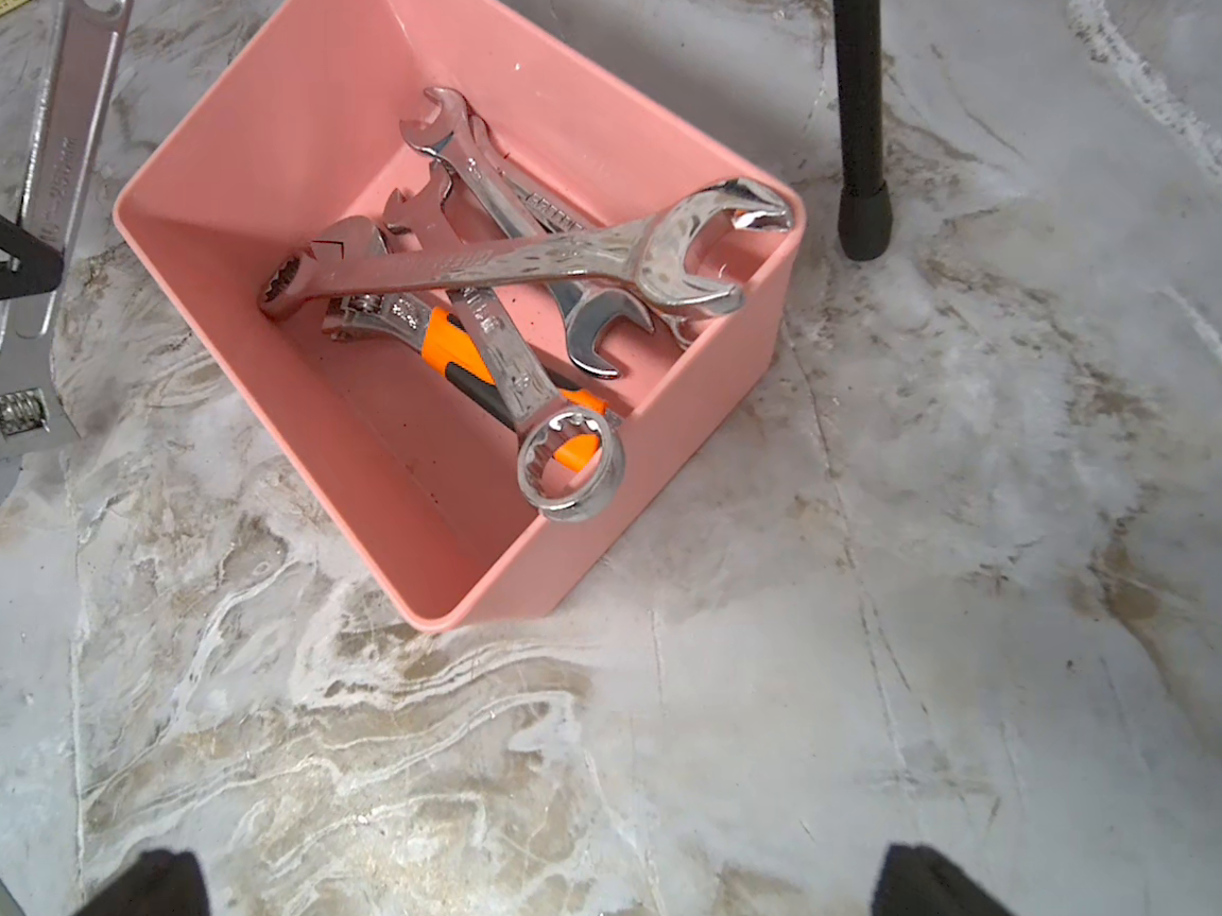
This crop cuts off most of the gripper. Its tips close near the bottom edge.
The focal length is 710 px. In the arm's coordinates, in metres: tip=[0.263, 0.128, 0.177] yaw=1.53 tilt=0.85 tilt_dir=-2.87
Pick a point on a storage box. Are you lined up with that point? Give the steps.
Storage box: at (287, 155)
Spot straight below the gripper: (708, 801)
Error right in the image ≈ -0.162 m
Error up in the image ≈ 0.245 m
Image right, in the arm's axes = (cos(yaw), sin(yaw)) = (cos(1.53), sin(1.53)) = (0.041, 0.999)
Image up, in the arm's axes = (-sin(yaw), cos(yaw)) = (-0.999, 0.041)
Move = error right × image right + error up × image up = -0.162 × (0.041, 0.999) + 0.245 × (-0.999, 0.041) = (-0.251, -0.152) m
New position = tip + move = (0.263, 0.128) + (-0.251, -0.152) = (0.012, -0.024) m
Length of the move = √((-0.251)² + (-0.152)²) = 0.293 m
Lined up (within 0.02 m)? 0.293 ≥ 0.02, so no
